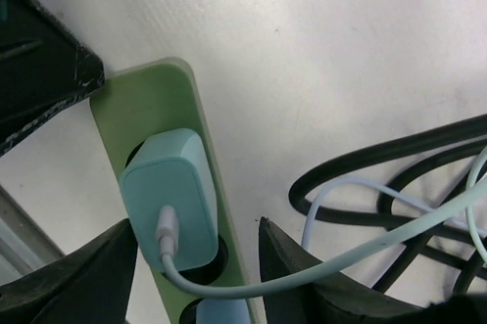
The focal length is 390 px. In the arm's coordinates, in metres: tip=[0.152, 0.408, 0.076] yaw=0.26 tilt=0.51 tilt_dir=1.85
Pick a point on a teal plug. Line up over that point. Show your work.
Teal plug: at (168, 172)
Spot straight below the gripper: (196, 227)
Gap right in the picture ≈ -0.009 m
Gap up in the picture ≈ 0.026 m
Picture right, in the arm's axes = (cos(yaw), sin(yaw)) = (cos(0.26), sin(0.26)) = (0.966, 0.257)
Picture up, in the arm's axes = (-sin(yaw), cos(yaw)) = (-0.257, 0.966)
Move = gap right × picture right + gap up × picture up = -0.009 × (0.966, 0.257) + 0.026 × (-0.257, 0.966) = (-0.015, 0.023) m
Goal = tip + move = (0.152, 0.408) + (-0.015, 0.023) = (0.137, 0.431) m
Length of the move = √((-0.015)² + 0.023²) = 0.027 m
Lined up to begin with (within 0.02 m)? 0.027 ≥ 0.02, so no
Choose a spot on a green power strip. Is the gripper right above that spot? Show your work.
Green power strip: at (150, 99)
Spot straight below the gripper: (196, 227)
Gap right in the picture ≈ -0.020 m
Gap up in the picture ≈ 0.045 m
Picture right, in the arm's axes = (cos(yaw), sin(yaw)) = (cos(0.26), sin(0.26)) = (0.966, 0.257)
Picture up, in the arm's axes = (-sin(yaw), cos(yaw)) = (-0.257, 0.966)
Move = gap right × picture right + gap up × picture up = -0.020 × (0.966, 0.257) + 0.045 × (-0.257, 0.966) = (-0.031, 0.038) m
Goal = tip + move = (0.152, 0.408) + (-0.031, 0.038) = (0.121, 0.446) m
Length of the move = √((-0.031)² + 0.038²) = 0.049 m
Lined up (within 0.02 m)? 0.049 ≥ 0.02, so no
